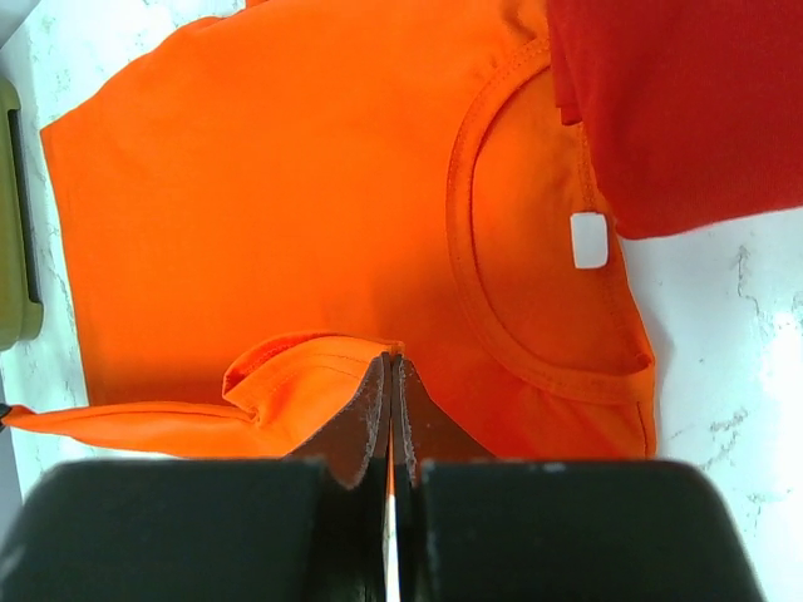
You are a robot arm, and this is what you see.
the small white tag at (589, 240) longest visible dimension ... 3 centimeters
orange collar position in the image ... (462, 187)
